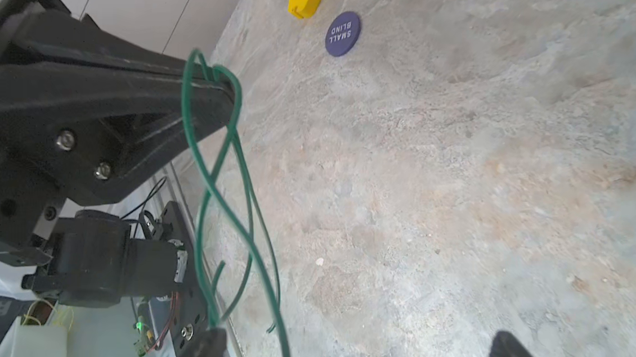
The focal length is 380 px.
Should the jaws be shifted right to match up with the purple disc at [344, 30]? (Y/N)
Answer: N.
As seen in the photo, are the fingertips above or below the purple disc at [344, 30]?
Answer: Below.
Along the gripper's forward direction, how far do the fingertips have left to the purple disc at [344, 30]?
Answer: 358 mm.
